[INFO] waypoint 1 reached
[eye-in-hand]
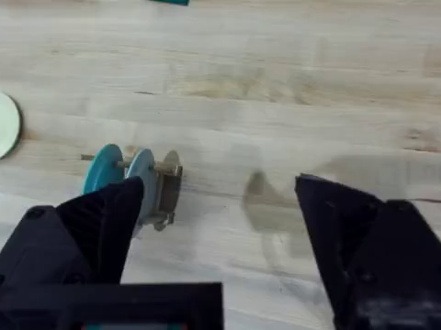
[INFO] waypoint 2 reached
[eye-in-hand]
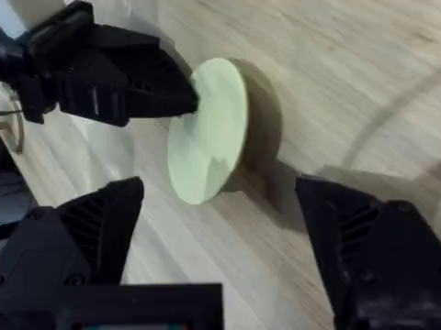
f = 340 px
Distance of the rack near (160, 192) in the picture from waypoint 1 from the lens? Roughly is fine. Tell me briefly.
Approximately 19 inches.
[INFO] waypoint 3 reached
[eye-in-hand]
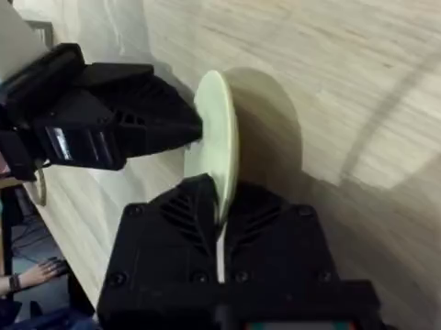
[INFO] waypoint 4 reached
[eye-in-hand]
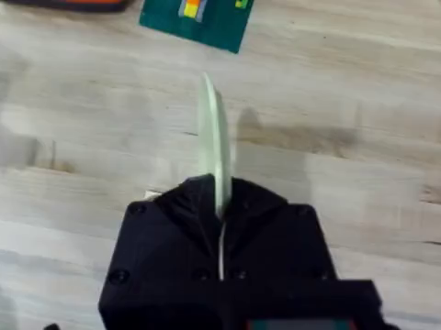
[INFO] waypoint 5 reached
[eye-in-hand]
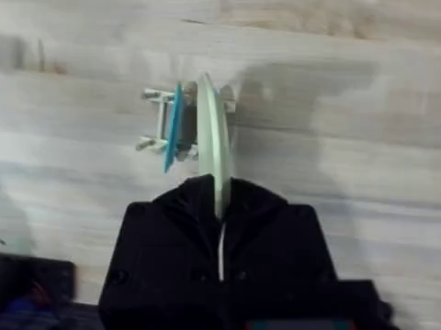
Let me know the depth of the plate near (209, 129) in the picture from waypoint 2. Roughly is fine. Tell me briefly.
11 inches, roughly.
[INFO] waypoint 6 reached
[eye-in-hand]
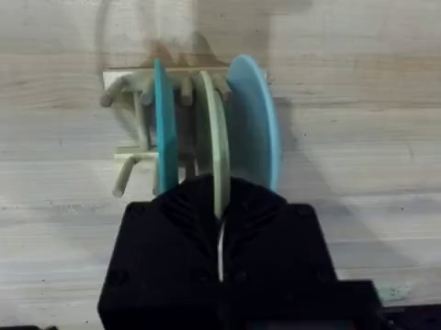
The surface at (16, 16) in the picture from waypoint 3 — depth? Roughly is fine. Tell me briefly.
9 inches or so.
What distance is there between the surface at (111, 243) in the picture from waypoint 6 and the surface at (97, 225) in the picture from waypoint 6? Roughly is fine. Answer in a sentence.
I get 1 inch.
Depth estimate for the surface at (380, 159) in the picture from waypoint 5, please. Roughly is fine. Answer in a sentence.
It's 19 inches away.
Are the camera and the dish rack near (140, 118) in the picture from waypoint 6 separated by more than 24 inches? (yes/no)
no
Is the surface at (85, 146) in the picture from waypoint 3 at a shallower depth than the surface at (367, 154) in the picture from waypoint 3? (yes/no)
no
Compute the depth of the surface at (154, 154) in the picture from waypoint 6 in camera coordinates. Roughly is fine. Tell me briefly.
Close to 11 inches.
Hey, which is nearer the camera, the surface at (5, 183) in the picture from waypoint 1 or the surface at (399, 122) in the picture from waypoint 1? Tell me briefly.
The surface at (399, 122) in the picture from waypoint 1.
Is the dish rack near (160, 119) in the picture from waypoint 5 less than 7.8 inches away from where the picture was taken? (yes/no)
no
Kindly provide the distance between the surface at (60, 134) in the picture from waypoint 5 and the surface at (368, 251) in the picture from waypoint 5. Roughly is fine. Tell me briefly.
~19 inches
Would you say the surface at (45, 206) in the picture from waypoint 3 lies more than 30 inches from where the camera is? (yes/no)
no
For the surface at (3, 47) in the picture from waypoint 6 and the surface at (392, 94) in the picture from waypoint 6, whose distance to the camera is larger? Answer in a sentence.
It's the surface at (392, 94) in the picture from waypoint 6.
